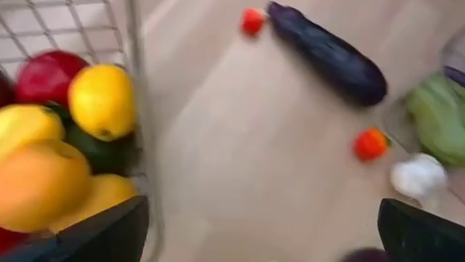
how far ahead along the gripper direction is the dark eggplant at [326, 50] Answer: 9.9 in.
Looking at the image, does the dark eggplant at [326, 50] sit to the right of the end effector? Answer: Yes.
